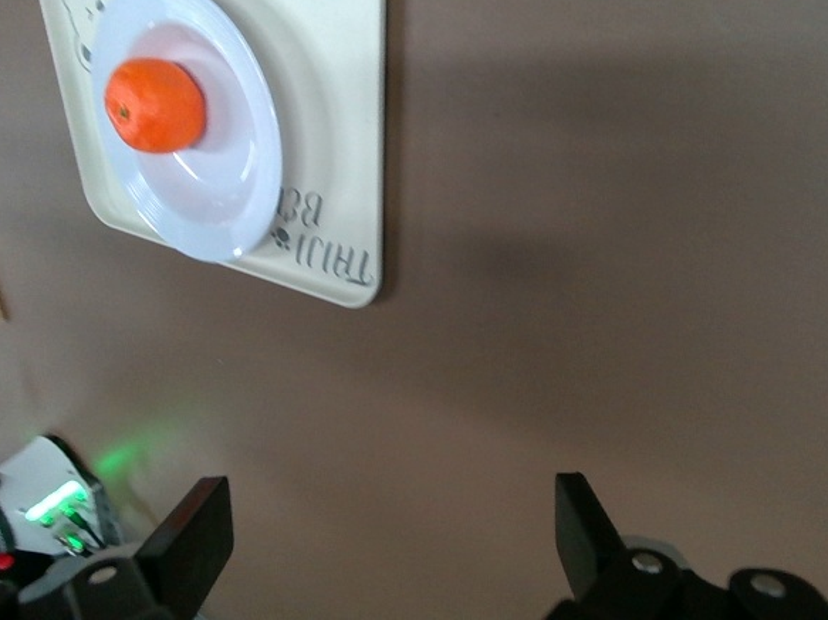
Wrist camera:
### Need to know: does aligning with the orange require a leftward move of the jaws? Return a boolean.
True

### Give the lateral move that would center the gripper on the plate seen at [208, 195]. Round it.
19cm to the left

### Distance from the jaw tips to the orange along the approach axis? Round it.
Approximately 28cm

### How big a vertical shift, in the end effector's frame, aims the gripper at the plate seen at [208, 195]? Round it.
10cm up

### How far must you still advance to be level with the plate seen at [208, 195]? Round it.
Approximately 35cm

### Up or down in my own frame, to aim at the orange?
Up

